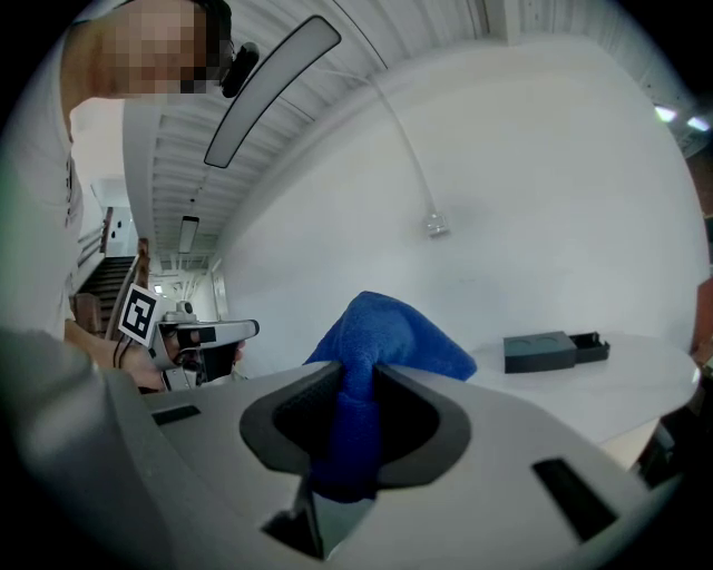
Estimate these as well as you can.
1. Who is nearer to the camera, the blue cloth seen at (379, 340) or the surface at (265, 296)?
The blue cloth seen at (379, 340).
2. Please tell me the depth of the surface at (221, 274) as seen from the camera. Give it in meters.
2.589 m.
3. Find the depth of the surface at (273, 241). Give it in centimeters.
141.6 cm.
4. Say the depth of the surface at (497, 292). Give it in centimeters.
56.2 cm.
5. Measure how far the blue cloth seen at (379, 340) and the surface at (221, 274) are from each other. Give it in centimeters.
351.4 cm.
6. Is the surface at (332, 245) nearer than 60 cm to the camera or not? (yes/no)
No.
